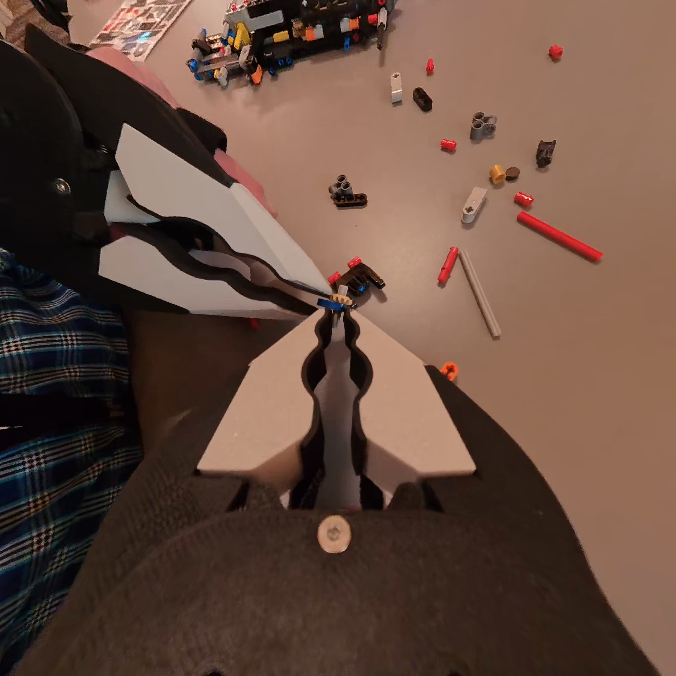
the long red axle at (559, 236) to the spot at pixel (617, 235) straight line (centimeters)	2.9
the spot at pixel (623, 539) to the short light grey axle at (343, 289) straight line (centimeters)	16.2
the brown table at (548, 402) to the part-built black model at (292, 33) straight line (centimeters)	38.5
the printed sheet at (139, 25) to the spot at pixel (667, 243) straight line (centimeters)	62.6
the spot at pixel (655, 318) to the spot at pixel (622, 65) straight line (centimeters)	17.7
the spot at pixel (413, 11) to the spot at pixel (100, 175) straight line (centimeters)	31.2
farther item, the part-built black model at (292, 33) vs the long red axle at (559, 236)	part-built black model
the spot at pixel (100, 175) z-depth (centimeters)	11.6
